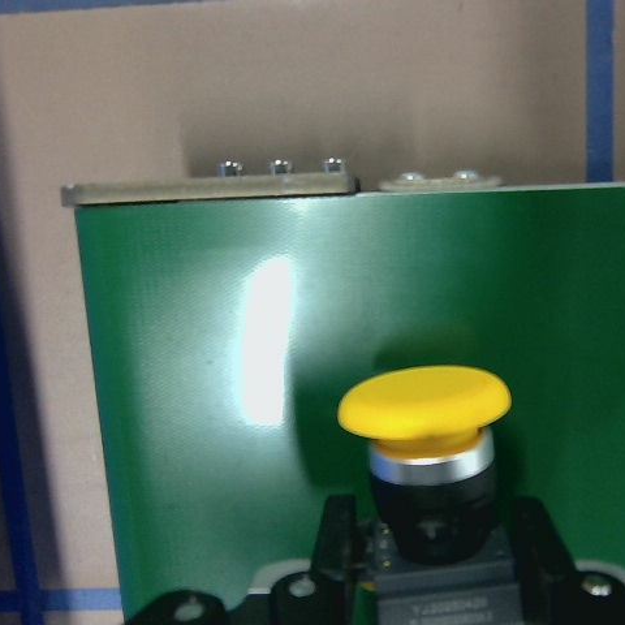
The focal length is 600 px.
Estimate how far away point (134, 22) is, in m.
0.221
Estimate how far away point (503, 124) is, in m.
0.223
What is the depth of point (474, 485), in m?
0.144
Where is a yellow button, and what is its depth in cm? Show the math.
Pixel: (422, 410)
Edges: (339, 411), (505, 411)
Size in the image = 505 - 339 = 166 px
Real size ≈ 4.1 cm
Depth = focal length · real size / size in the image = 600 · 4.1 / 166 = 14.8 cm
